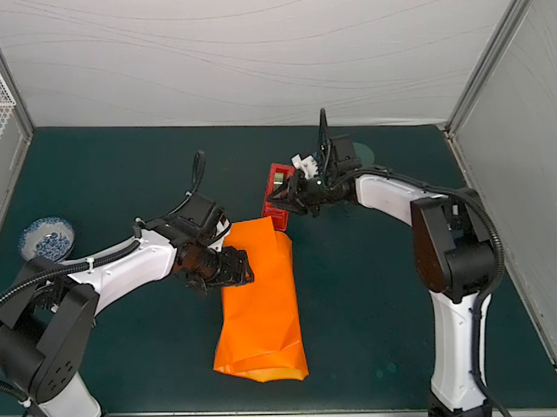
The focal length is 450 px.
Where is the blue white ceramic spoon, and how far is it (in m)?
(44, 237), 0.995 m
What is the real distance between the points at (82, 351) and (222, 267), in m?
0.354
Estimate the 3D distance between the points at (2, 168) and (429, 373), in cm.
110.6
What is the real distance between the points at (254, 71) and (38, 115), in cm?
60.8
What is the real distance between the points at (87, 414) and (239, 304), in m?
0.320
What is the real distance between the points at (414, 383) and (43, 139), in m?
1.054
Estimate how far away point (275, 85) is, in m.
1.193
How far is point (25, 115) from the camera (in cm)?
121.9
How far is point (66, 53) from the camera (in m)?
1.084
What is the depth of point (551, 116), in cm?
90.1
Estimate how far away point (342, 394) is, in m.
0.810
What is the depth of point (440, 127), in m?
1.287
